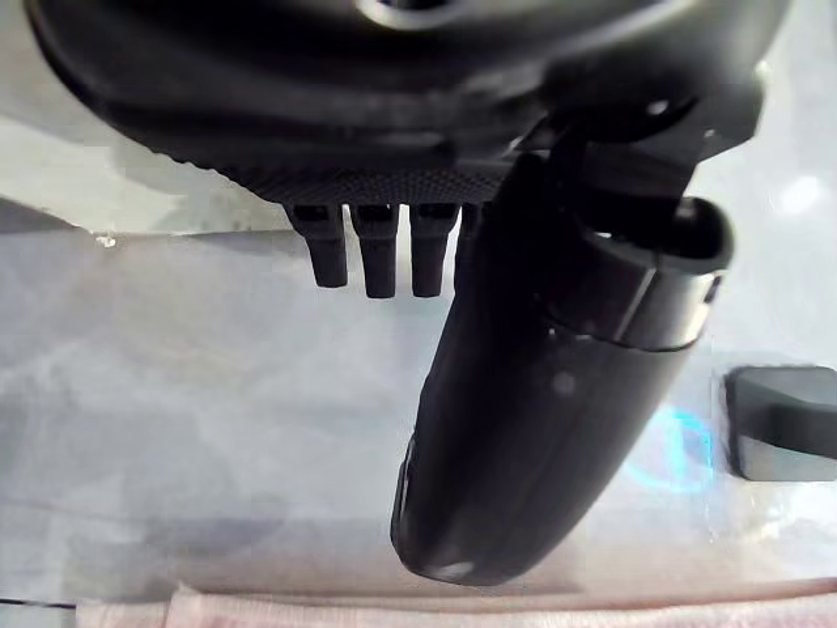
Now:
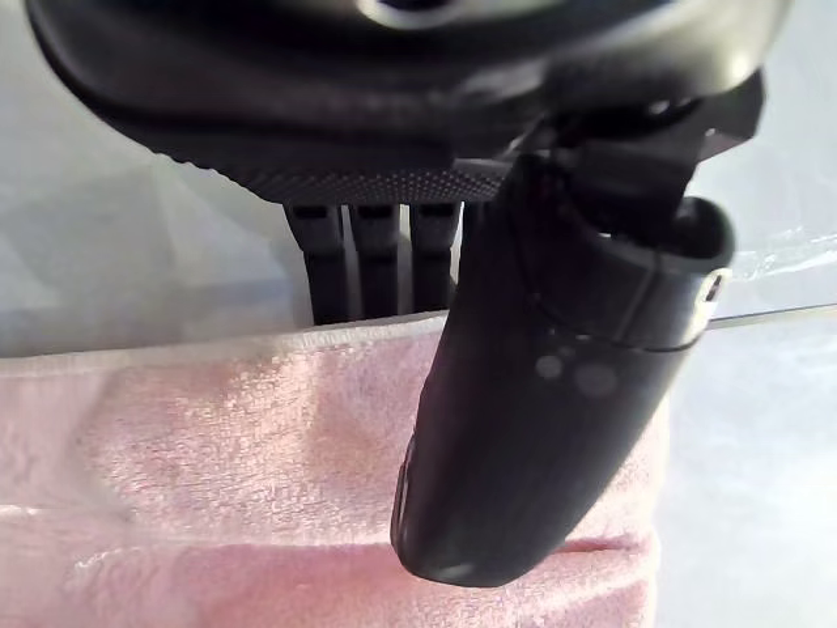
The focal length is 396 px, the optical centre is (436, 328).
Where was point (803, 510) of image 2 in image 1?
out of view
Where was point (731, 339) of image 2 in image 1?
out of view
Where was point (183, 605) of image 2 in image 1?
out of view
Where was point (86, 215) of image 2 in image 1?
[367, 453]
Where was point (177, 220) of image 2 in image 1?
hidden
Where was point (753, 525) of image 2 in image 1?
out of view
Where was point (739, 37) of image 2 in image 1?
on the gripper
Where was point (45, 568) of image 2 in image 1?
out of view
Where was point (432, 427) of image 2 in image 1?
on the gripper
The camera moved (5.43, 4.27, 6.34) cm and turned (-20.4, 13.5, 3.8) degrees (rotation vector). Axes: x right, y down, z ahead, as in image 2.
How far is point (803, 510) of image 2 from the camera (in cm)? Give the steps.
In image 1: out of view, so can't triangulate
Depth ≈ 31.3 cm
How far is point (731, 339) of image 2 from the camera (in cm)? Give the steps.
In image 1: out of view, so can't triangulate
Depth ≈ 25.1 cm
